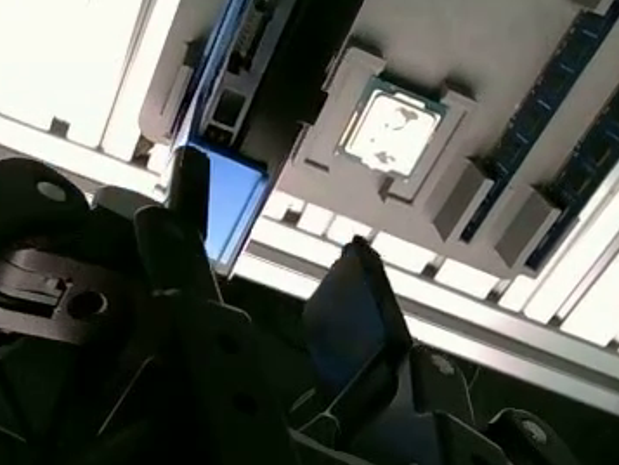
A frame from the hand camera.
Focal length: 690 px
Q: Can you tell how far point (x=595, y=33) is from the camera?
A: 11.6in
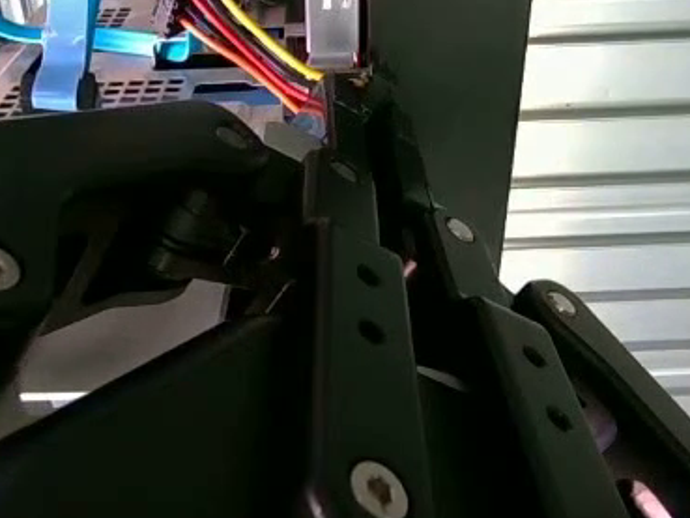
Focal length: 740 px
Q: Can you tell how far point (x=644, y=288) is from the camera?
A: 17.3in
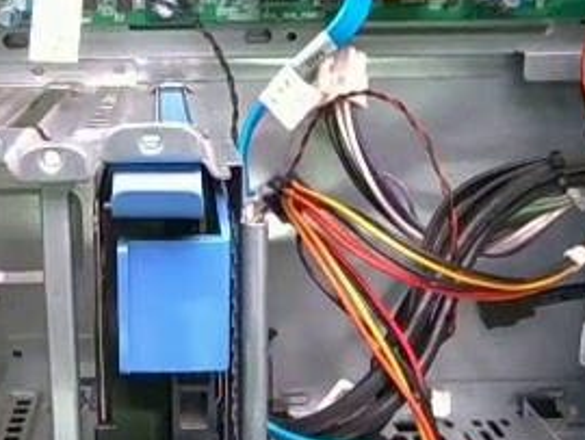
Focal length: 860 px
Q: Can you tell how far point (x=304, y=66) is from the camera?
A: 9.6in
